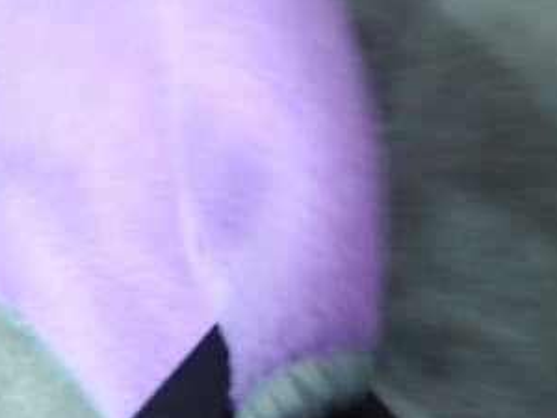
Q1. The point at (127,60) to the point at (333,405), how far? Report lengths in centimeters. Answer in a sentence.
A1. In the real scene, the point at (127,60) and the point at (333,405) are separated by 8.0 cm, point to point.

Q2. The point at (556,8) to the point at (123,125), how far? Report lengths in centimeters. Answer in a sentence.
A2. In the real scene, the point at (556,8) and the point at (123,125) are separated by 7.8 cm, point to point.

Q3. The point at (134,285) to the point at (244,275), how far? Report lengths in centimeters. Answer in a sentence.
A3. In the real scene, the point at (134,285) and the point at (244,275) are separated by 4.1 cm, point to point.

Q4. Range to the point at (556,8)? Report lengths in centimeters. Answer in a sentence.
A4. From the viewpoint of this photo, the point at (556,8) is 10.9 cm away.

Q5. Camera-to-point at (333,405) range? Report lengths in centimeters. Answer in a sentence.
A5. In this image, the depth of the point at (333,405) is roughly 9.5 cm.

